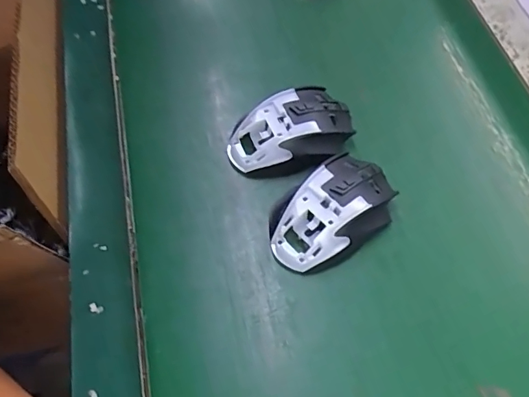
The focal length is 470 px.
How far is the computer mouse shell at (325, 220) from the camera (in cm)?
38.8
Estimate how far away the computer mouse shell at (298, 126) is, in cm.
42.6
